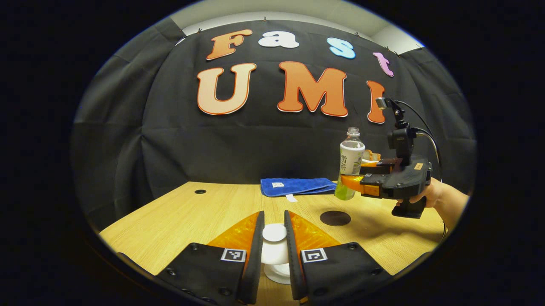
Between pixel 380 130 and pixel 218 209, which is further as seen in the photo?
pixel 380 130

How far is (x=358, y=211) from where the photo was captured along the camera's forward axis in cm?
34.3

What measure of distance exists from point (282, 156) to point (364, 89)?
618mm

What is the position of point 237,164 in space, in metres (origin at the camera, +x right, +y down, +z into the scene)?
(-0.169, 0.049, 0.645)

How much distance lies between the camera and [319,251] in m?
0.068

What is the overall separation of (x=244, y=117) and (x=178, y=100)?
0.393 meters

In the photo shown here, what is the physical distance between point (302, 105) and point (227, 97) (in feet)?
1.179

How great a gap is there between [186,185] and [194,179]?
64 mm

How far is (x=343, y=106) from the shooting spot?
55.5cm

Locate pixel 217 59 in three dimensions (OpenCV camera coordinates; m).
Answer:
(-0.298, -0.594, 0.520)

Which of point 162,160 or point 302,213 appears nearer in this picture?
point 302,213

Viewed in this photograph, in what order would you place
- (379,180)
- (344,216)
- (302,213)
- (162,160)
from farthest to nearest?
(162,160), (302,213), (344,216), (379,180)

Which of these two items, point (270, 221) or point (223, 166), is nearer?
point (270, 221)

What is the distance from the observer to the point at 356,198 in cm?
44.0

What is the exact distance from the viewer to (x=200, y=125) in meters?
0.584

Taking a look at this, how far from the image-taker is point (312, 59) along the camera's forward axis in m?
0.528

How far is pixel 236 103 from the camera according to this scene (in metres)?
0.577

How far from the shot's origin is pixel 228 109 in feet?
1.909

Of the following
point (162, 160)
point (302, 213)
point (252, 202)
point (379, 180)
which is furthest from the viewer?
point (162, 160)

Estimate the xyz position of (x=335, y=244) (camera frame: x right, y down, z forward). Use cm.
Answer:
(5.0, 8.1, 7.8)

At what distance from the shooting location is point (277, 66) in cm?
54.1

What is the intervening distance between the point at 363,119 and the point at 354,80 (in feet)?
0.806

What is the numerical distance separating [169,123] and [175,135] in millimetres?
87
